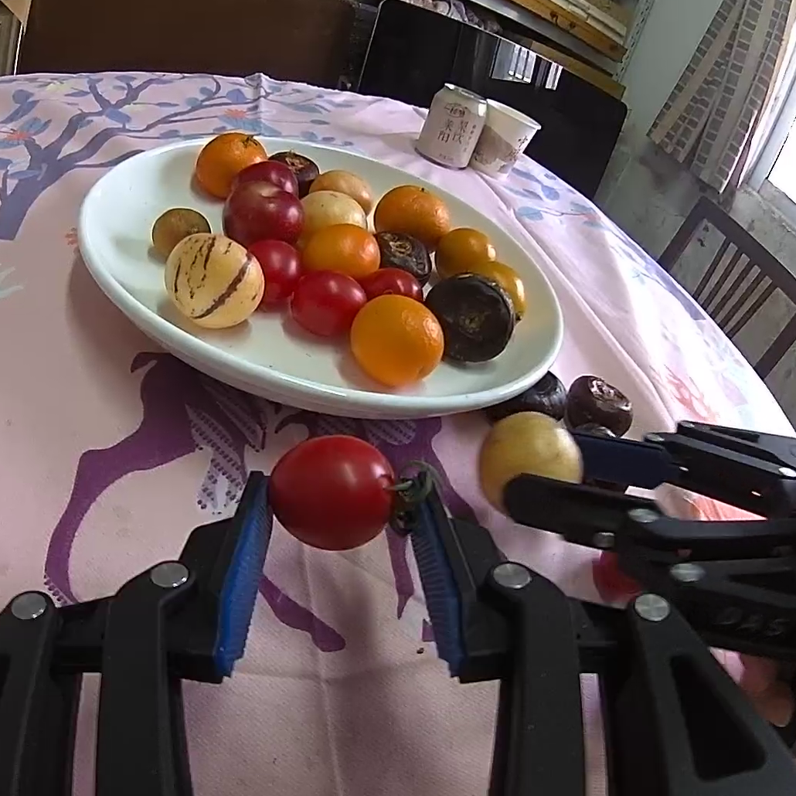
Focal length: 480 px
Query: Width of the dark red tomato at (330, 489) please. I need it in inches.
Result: 1.2 in
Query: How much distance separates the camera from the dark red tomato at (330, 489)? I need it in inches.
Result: 4.1 in
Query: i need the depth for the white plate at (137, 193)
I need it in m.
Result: 0.236 m
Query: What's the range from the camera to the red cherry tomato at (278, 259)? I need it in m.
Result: 0.203 m
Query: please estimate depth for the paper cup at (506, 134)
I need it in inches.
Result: 18.7 in
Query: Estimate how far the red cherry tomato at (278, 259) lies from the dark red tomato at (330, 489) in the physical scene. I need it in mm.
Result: 126 mm
